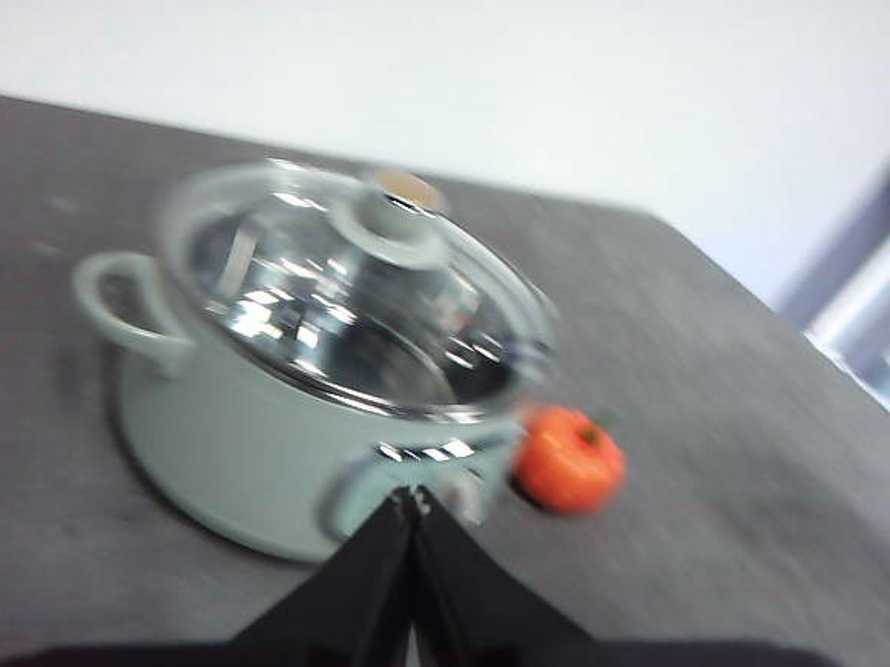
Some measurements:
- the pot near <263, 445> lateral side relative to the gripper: left
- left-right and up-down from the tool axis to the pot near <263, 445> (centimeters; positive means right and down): [-7.2, 8.2]
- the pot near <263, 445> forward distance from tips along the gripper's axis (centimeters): 18.9
